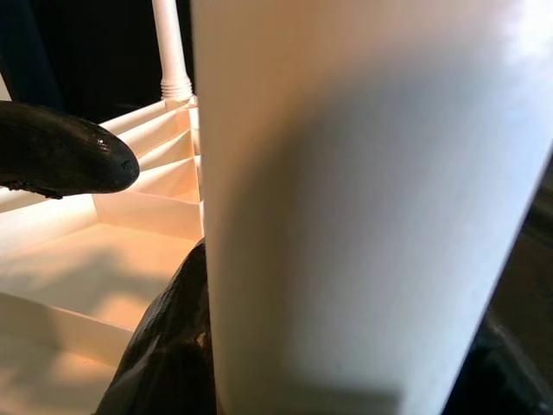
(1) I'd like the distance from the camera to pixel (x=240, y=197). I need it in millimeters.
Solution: Approx. 51 millimeters.
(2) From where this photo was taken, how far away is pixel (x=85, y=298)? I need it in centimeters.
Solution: Approx. 19.8 centimeters.
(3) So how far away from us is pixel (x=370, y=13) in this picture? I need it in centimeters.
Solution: Approx. 3.9 centimeters.
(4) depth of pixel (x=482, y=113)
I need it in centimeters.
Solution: Approx. 4.2 centimeters.
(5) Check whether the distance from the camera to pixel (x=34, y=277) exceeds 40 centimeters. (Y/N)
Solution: N.
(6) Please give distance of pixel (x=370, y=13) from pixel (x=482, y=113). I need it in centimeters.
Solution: Approx. 1.8 centimeters.
